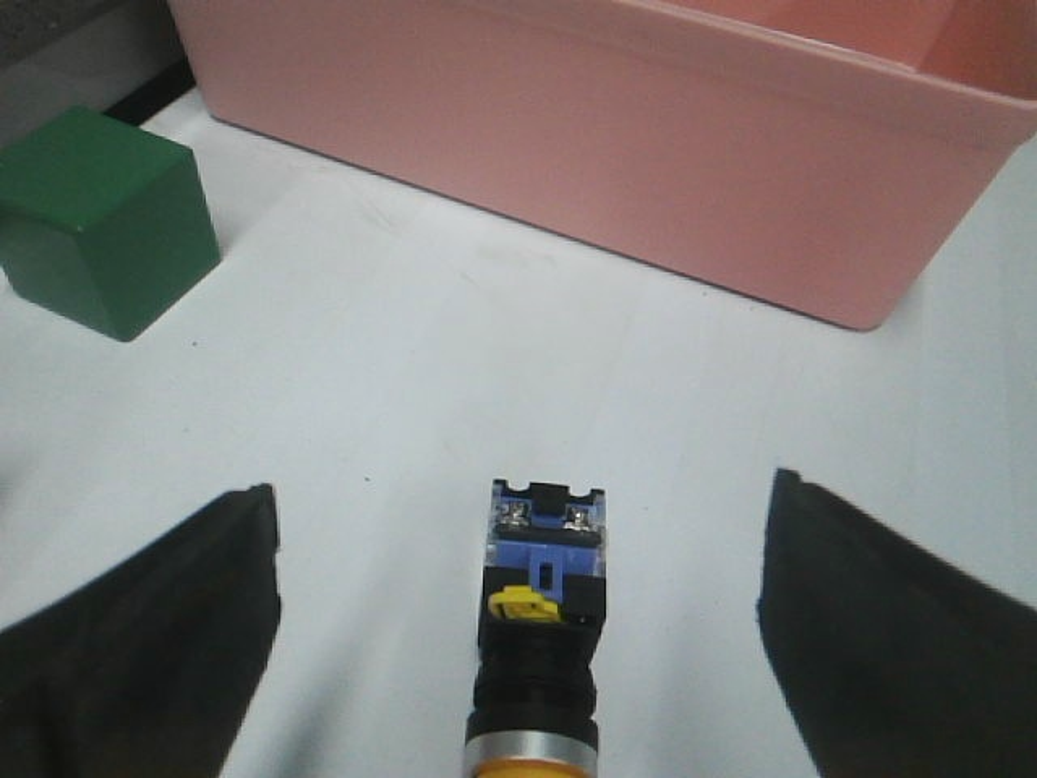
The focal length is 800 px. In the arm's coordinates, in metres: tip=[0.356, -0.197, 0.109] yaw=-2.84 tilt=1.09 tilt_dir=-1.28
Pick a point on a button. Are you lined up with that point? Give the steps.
Button: at (538, 634)
Going straight down, the gripper lands at: (500, 735)
Gap right in the picture ≈ 0.008 m
Gap up in the picture ≈ 0.020 m
Picture right, in the arm's axes = (cos(yaw), sin(yaw)) = (cos(-2.84), sin(-2.84)) = (-0.955, -0.297)
Picture up, in the arm's axes = (-sin(yaw), cos(yaw)) = (0.297, -0.955)
Move = gap right · picture right + gap up · picture up = 0.008 · (-0.955, -0.297) + 0.020 · (0.297, -0.955) = (-0.002, -0.021) m
New position = tip + move = (0.356, -0.197) + (-0.002, -0.021) = (0.354, -0.218) m
Length of the move = √((-0.002)² + (-0.021)²) = 0.021 m
Lined up (within 0.02 m)? 0.021 ≥ 0.02, so no
